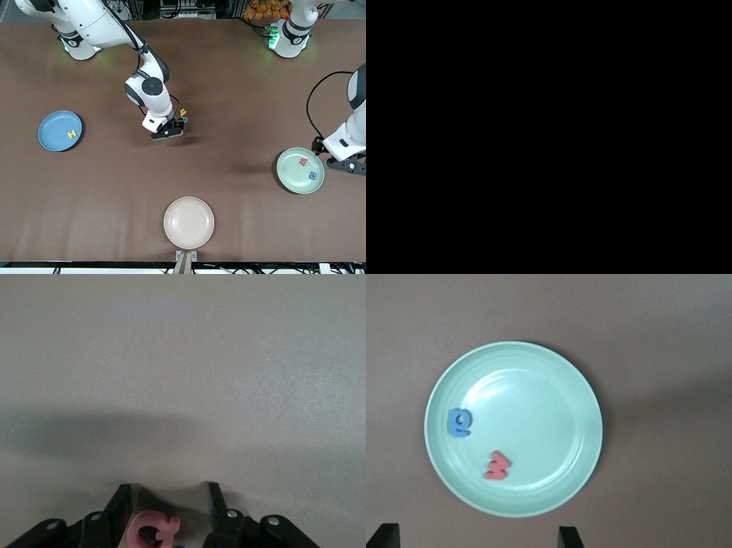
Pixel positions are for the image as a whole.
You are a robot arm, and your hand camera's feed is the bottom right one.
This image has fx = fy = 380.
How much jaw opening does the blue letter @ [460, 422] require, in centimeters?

roughly 2.9 cm

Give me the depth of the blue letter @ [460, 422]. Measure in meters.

roughly 0.446 m

